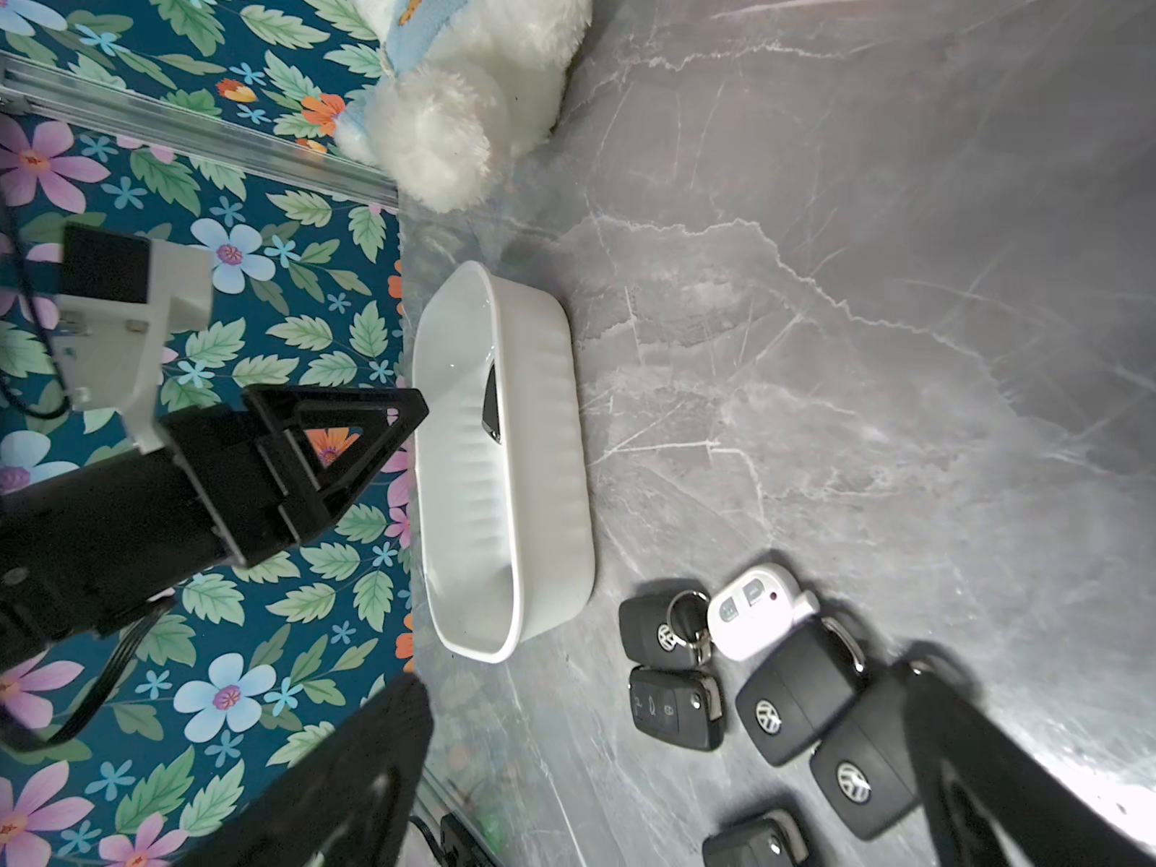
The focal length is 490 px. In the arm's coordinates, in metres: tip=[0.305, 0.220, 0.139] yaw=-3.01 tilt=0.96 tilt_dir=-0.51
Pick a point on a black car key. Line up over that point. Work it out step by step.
Black car key: pixel (675, 699)
Going straight down, the gripper lands at: (913, 584)
Gap right in the image ≈ -0.110 m
Gap up in the image ≈ -0.074 m
Image right, in the arm's axes = (cos(yaw), sin(yaw)) = (cos(-3.01), sin(-3.01)) = (-0.991, -0.131)
Image up, in the arm's axes = (-sin(yaw), cos(yaw)) = (0.131, -0.991)
Move = gap right * image right + gap up * image up = -0.110 * (-0.991, -0.131) + (-0.074) * (0.131, -0.991) = (0.099, 0.088) m
Goal = tip + move = (0.305, 0.220) + (0.099, 0.088) = (0.404, 0.308) m
Length of the move = sqrt(0.099^2 + 0.088^2) = 0.132 m
Lined up to begin with (within 0.02 m)? 0.132 >= 0.02, so no
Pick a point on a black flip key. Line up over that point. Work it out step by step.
Black flip key: pixel (675, 648)
Going straight down, the gripper lands at: (913, 584)
Gap right in the image ≈ -0.110 m
Gap up in the image ≈ -0.050 m
Image right, in the arm's axes = (cos(yaw), sin(yaw)) = (cos(-3.01), sin(-3.01)) = (-0.991, -0.131)
Image up, in the arm's axes = (-sin(yaw), cos(yaw)) = (0.131, -0.991)
Move = gap right * image right + gap up * image up = -0.110 * (-0.991, -0.131) + (-0.050) * (0.131, -0.991) = (0.102, 0.064) m
Goal = tip + move = (0.305, 0.220) + (0.102, 0.064) = (0.407, 0.284) m
Length of the move = sqrt(0.102^2 + 0.064^2) = 0.120 m
Lined up to begin with (within 0.02 m)? 0.120 >= 0.02, so no
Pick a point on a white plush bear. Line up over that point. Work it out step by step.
White plush bear: pixel (459, 110)
Going straight down, the gripper lands at: (913, 584)
Gap right in the image ≈ -0.174 m
Gap up in the image ≈ 0.207 m
Image right, in the arm's axes = (cos(yaw), sin(yaw)) = (cos(-3.01), sin(-3.01)) = (-0.991, -0.131)
Image up, in the arm's axes = (-sin(yaw), cos(yaw)) = (0.131, -0.991)
Move = gap right * image right + gap up * image up = -0.174 * (-0.991, -0.131) + 0.207 * (0.131, -0.991) = (0.200, -0.182) m
Goal = tip + move = (0.305, 0.220) + (0.200, -0.182) = (0.505, 0.038) m
Length of the move = sqrt(0.200^2 + (-0.182)^2) = 0.270 m
Lined up to begin with (within 0.02 m)? 0.270 >= 0.02, so no
